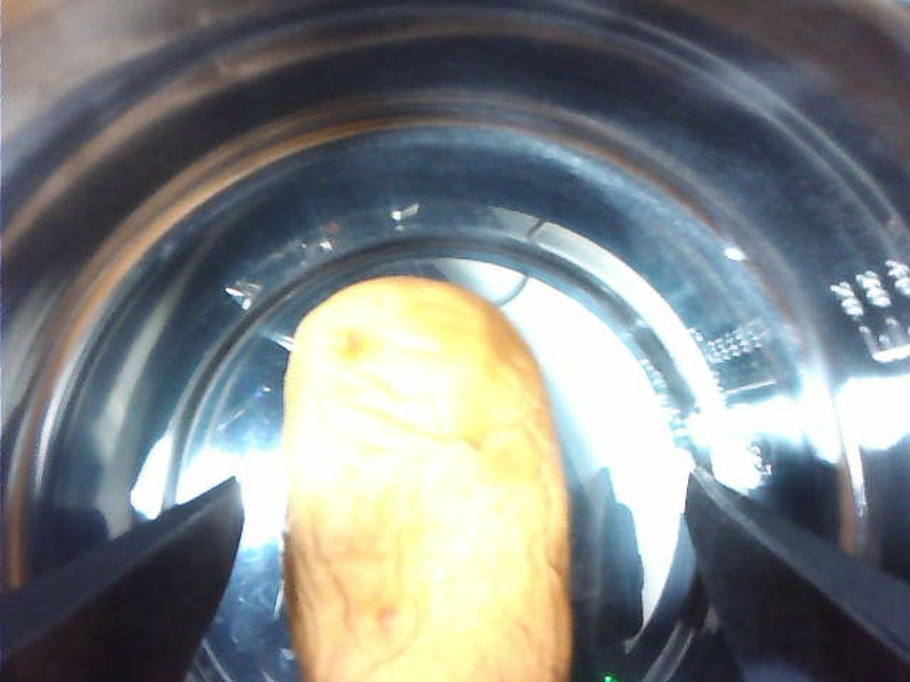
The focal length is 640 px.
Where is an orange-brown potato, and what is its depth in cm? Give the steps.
Pixel: (428, 539)
Opposite edges: (291, 481), (562, 478)
Apparent size = √((562 - 291)² + (481 - 478)²) = 271 px
Actual size ≈ 4.4 cm
Depth = focal length · actual size / apparent size = 640 · 4.4 / 271 = 10.4 cm
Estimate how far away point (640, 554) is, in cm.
14.5
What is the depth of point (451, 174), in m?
0.150
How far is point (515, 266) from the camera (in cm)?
16.0
